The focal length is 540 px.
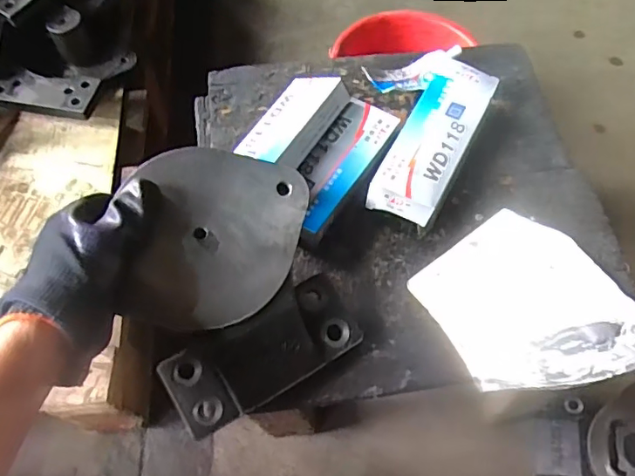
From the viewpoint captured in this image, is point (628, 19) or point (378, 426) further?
point (628, 19)

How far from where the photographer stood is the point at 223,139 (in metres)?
0.53

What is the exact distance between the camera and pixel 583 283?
435 millimetres

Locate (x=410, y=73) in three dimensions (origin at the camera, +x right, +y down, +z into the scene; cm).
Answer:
(9.5, -16.9, 55.7)

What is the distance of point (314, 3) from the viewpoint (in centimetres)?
105.1

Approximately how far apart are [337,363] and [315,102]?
0.23 meters

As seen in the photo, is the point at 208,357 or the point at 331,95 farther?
the point at 331,95

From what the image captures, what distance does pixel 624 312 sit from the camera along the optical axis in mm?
423

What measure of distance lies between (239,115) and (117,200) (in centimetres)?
20.8

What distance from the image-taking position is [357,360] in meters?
0.43

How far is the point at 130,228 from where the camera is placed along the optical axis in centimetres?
36.3

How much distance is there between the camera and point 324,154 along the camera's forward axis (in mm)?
488

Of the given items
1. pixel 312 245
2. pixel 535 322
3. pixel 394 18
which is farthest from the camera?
pixel 394 18

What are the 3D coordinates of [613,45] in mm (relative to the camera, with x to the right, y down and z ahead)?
(547, -355, 1003)

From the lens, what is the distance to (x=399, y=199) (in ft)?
1.53

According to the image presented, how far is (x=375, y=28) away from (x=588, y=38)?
0.48 metres

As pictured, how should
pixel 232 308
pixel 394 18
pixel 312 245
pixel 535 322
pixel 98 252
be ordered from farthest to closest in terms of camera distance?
pixel 394 18
pixel 312 245
pixel 535 322
pixel 232 308
pixel 98 252

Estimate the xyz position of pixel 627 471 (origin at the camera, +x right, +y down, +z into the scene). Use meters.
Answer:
(0.346, 0.261, 0.606)

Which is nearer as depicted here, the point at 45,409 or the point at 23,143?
the point at 45,409

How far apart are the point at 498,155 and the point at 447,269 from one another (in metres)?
0.14

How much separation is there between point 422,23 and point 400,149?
417 millimetres

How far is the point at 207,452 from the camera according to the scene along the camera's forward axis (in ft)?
2.24

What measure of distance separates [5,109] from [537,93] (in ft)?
2.13
